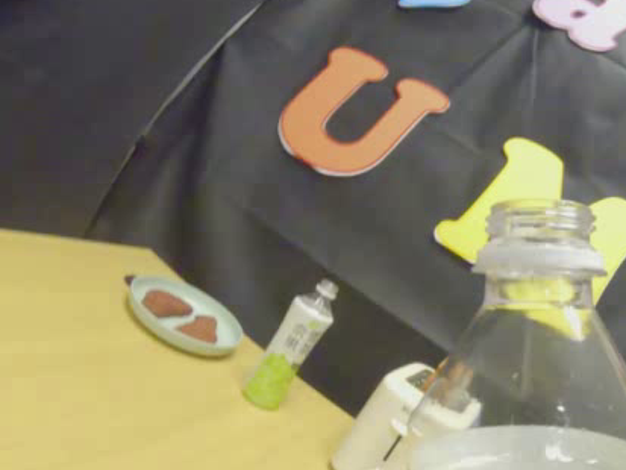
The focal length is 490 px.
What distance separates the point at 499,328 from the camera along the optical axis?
102 millimetres

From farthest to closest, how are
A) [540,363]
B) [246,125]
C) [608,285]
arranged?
[246,125]
[608,285]
[540,363]

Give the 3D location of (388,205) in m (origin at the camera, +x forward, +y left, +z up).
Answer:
(0.934, -0.143, 0.064)

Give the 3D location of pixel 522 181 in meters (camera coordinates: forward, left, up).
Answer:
(0.874, -0.389, 0.127)

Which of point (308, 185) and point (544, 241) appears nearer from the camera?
point (544, 241)

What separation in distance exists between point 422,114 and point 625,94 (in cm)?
43.1

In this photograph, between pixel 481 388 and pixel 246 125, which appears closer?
pixel 481 388

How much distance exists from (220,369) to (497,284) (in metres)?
0.719

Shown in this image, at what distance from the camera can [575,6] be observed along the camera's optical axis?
929 mm

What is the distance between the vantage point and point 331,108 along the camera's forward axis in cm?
102.8

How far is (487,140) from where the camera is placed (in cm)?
91.8

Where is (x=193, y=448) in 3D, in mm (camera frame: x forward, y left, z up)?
(501, 160, -254)

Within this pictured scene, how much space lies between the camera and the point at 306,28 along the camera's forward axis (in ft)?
3.632

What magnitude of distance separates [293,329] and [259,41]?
0.845 metres

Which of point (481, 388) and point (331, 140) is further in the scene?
point (331, 140)

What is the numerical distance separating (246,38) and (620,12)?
2.930ft

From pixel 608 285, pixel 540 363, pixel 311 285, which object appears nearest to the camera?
pixel 540 363

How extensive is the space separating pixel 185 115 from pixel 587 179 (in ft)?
3.027

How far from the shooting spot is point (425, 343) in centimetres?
83.7

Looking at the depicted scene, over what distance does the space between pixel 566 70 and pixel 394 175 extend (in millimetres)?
453

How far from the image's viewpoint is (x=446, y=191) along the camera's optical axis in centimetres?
90.9

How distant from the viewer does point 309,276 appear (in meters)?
0.940

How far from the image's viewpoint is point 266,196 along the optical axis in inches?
39.84
